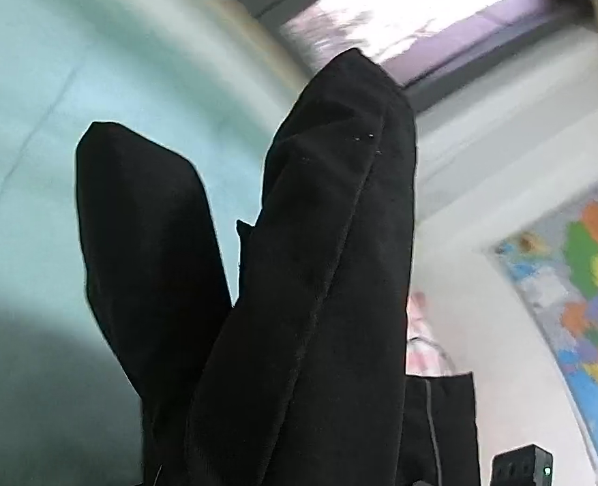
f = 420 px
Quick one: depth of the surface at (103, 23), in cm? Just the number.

72.0

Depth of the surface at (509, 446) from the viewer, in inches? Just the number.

39.4

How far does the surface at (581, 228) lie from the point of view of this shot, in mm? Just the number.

1187

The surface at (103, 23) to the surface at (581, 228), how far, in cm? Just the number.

144.3

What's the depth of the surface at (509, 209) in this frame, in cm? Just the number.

133.1

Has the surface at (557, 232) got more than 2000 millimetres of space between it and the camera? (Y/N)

N

